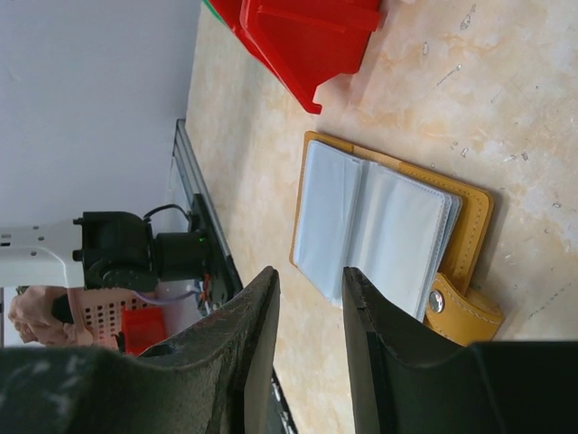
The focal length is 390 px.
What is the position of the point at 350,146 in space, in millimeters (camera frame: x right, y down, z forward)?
(38, -43, 234)

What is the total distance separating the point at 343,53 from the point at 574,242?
155 mm

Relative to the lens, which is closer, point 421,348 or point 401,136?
point 421,348

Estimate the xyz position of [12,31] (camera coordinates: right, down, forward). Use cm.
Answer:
(-38.1, -25.6, 57.1)

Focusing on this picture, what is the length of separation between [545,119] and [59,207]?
810mm

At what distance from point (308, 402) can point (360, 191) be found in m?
0.180

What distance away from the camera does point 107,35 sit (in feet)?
2.003

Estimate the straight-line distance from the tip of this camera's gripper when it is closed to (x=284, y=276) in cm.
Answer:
19.1

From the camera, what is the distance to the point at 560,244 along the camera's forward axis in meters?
0.129

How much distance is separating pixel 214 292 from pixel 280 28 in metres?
0.363

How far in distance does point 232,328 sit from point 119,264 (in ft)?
1.315

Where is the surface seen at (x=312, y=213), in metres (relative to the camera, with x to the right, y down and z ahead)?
(0.016, -0.002, 0.267)

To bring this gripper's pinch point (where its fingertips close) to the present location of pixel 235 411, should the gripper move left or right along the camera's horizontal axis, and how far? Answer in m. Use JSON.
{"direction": "left", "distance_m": 0.019}

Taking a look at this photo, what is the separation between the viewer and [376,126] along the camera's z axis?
0.221m

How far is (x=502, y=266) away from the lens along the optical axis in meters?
0.150

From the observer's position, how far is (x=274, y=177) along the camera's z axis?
351 millimetres

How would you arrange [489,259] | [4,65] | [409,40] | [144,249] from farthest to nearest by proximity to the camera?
[4,65] > [144,249] > [409,40] > [489,259]

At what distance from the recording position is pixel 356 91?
0.238 m

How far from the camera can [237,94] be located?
17.23 inches

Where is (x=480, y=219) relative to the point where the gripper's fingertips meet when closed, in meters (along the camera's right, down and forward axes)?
(0.068, -0.021, 0.003)

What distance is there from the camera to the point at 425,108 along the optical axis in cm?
18.6

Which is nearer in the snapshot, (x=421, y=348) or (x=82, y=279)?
(x=421, y=348)

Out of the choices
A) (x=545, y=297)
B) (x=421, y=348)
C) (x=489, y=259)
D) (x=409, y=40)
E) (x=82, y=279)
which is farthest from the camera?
(x=82, y=279)

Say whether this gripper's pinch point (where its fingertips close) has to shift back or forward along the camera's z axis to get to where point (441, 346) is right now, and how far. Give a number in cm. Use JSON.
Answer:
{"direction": "back", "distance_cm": 7.7}

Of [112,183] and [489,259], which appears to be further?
[112,183]

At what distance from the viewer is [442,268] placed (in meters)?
0.168

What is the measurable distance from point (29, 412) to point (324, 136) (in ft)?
0.795
